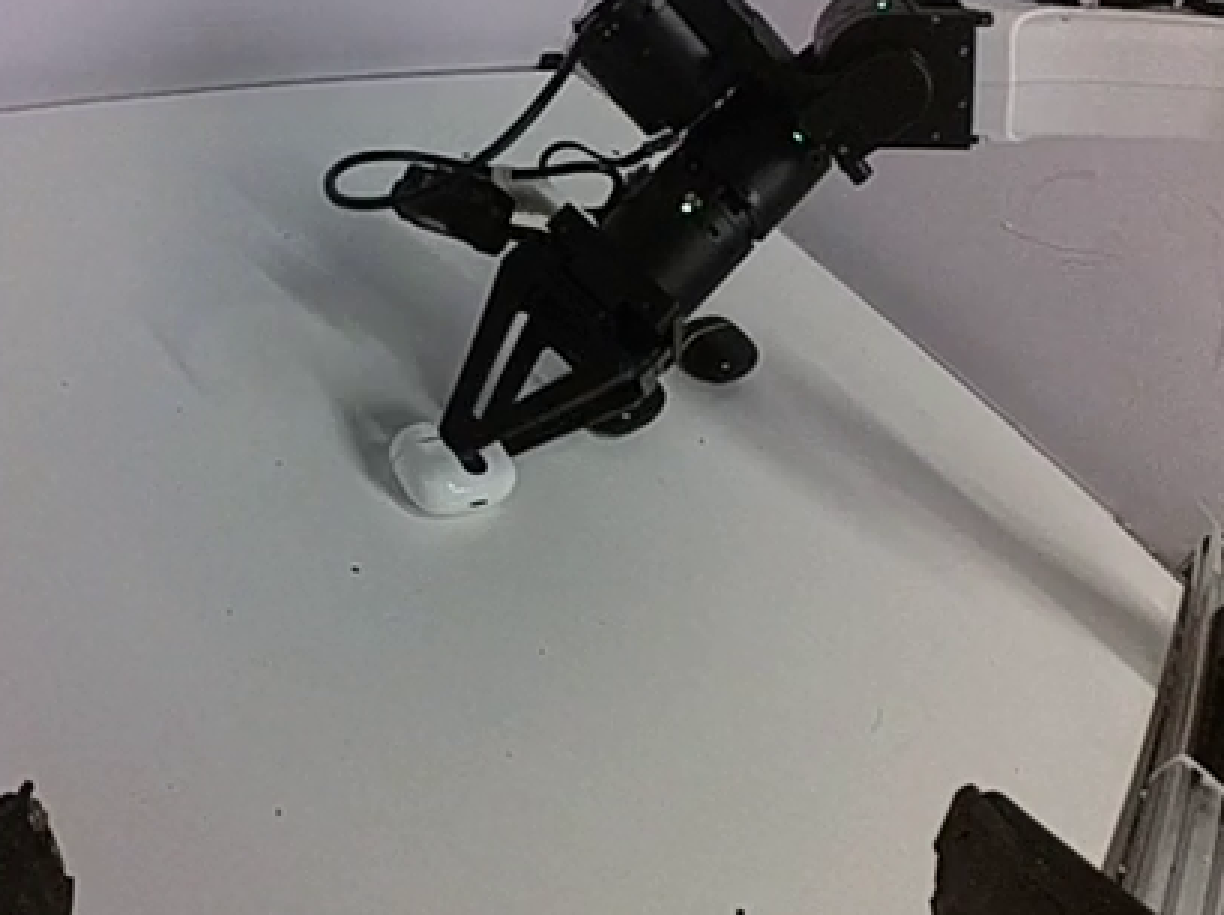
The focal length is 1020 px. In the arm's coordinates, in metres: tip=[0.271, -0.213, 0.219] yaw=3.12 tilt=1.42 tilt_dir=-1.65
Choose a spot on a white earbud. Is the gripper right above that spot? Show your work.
White earbud: at (432, 473)
Spot straight below the gripper: below the image
Error right in the image ≈ 0.043 m
Error up in the image ≈ 0.281 m
Image right, in the arm's axes = (cos(yaw), sin(yaw)) = (cos(3.12), sin(3.12)) = (-1.000, 0.022)
Image up, in the arm's axes = (-sin(yaw), cos(yaw)) = (-0.022, -1.000)
Move = error right × image right + error up × image up = 0.043 × (-1.000, 0.022) + 0.281 × (-0.022, -1.000) = (-0.049, -0.280) m
Target = tip + move = (0.271, -0.213) + (-0.049, -0.280) = (0.222, -0.493) m
Length of the move = √((-0.049)² + (-0.280)²) = 0.284 m
Lined up (within 0.02 m)? 0.284 ≥ 0.02, so no
